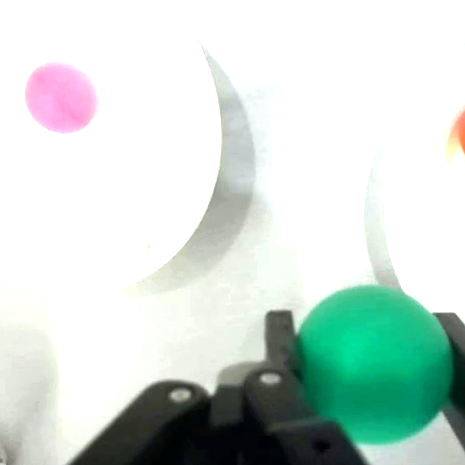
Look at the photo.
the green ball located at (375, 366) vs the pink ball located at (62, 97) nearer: the green ball
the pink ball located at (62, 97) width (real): 3.9 cm
